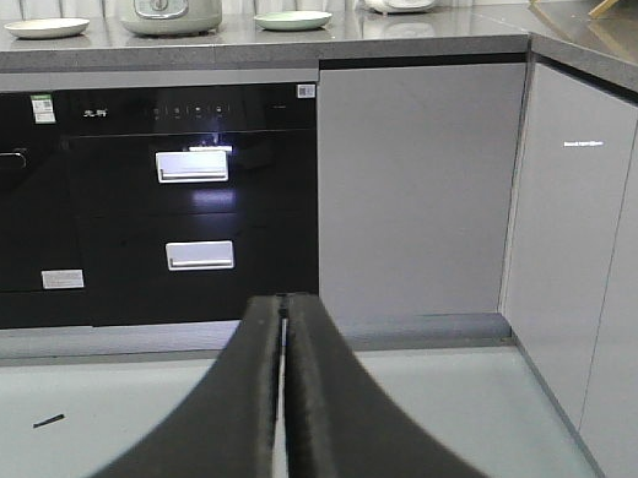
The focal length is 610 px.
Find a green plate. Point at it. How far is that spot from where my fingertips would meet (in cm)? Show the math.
Where the fingertips would meet: pixel (284, 342), depth: about 12.0 cm
Green plate: pixel (279, 21), depth: about 146.5 cm
Ahead = object depth - fingertip depth = 146.5 - 12.0 = 134.5 cm
Right of the fingertips: about -1.2 cm
Down from the fingertips: about -43.9 cm
Total distance = sqrt(ahead^2 + right^2 + down^2) = sqrt(134.5^2 + (-1.2)^2 + (-43.9)^2) = 141.5 cm
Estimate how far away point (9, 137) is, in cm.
140.7
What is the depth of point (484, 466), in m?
1.268
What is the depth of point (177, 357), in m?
1.651
